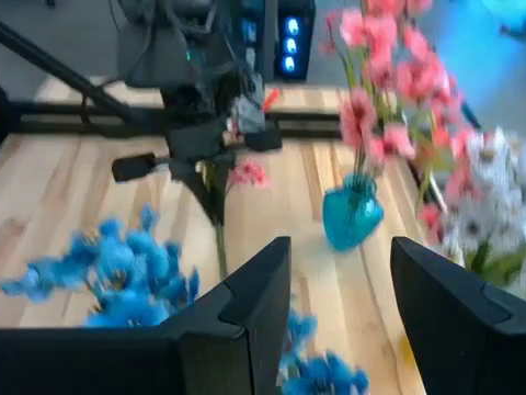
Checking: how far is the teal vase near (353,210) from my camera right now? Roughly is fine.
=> 0.49 meters from the camera.
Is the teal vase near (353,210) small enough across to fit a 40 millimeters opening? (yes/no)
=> No.
